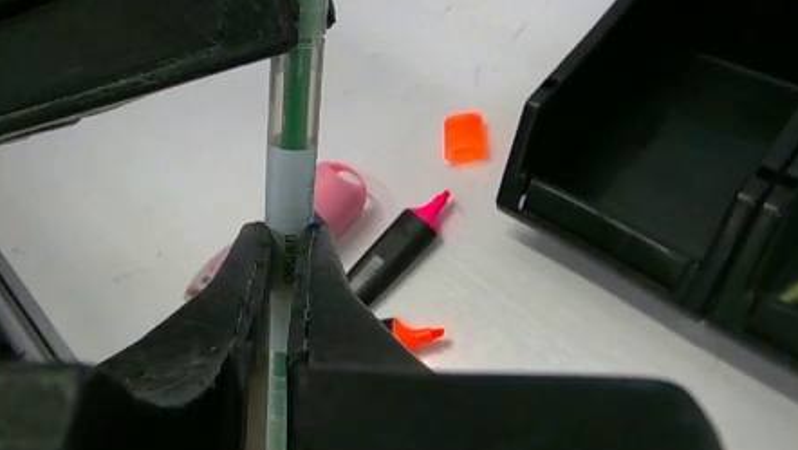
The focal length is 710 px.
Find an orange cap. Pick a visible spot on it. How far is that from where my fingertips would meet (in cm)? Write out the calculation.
Where the fingertips would meet: at (287, 245), depth ≈ 14.9 cm
Orange cap: at (466, 132), depth ≈ 46.5 cm
Forward = object depth − fingertip depth = 46.5 − 14.9 = 31.6 cm
Right of the fingertips ≈ 10.5 cm
Down from the fingertips ≈ -3.3 cm
Total distance = √(forward² + right² + down²) = √(31.6² + 10.5² + (-3.3)²) = 33.5 cm
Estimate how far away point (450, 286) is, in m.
0.418
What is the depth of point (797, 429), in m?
0.316
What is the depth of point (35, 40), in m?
0.133
